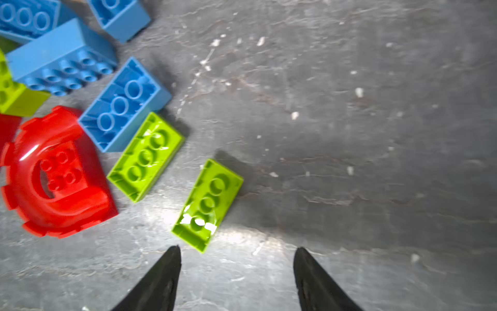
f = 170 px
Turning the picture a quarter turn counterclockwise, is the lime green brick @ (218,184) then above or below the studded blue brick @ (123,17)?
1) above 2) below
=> 1
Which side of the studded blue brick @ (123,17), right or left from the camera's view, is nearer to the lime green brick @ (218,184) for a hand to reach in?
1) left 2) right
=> 2
